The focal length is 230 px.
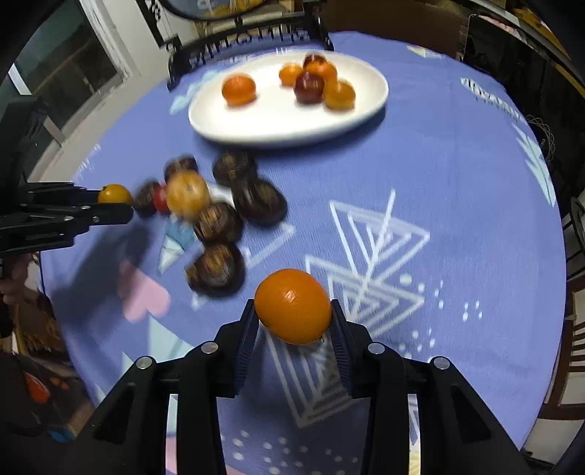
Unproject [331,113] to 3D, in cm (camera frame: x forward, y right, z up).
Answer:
(22.2, 4.3, 15.4)

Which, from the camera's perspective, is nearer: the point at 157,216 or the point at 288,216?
the point at 288,216

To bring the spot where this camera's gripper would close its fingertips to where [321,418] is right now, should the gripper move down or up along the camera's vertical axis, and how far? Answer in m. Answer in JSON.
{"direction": "down", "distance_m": 0.075}

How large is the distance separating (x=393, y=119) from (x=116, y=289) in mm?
361

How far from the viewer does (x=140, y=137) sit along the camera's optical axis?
0.978 ft

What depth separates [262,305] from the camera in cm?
10.6

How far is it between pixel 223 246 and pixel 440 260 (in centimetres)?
16.5

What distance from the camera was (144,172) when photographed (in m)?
0.247

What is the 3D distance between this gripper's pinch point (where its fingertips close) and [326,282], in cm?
3.6

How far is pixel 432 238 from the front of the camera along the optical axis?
155 millimetres

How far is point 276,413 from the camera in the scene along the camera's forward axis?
0.122 m

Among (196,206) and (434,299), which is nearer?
(434,299)

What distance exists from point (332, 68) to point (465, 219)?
0.243 meters

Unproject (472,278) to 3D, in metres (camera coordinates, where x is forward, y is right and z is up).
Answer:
(0.135, 0.140, -0.024)

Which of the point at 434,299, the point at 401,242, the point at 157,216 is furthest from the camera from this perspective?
the point at 157,216

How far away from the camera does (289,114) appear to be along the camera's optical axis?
0.231m

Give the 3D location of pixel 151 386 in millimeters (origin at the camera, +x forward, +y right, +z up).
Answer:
(52, -46, -45)

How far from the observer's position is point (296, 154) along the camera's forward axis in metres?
0.210

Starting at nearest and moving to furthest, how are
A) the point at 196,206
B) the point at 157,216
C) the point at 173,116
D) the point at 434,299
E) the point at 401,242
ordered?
the point at 434,299 < the point at 401,242 < the point at 196,206 < the point at 157,216 < the point at 173,116

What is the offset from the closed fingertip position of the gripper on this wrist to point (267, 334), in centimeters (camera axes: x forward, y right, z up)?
(1.7, -1.9, -2.2)

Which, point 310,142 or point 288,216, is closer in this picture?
point 288,216

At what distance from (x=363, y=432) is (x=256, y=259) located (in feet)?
0.494

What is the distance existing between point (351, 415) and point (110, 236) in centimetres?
31.1

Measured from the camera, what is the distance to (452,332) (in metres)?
0.124

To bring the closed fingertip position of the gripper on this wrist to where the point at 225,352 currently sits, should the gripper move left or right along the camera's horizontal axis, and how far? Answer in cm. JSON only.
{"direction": "left", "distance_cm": 2.7}

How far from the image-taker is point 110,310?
0.560 feet

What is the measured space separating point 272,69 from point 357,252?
329 millimetres
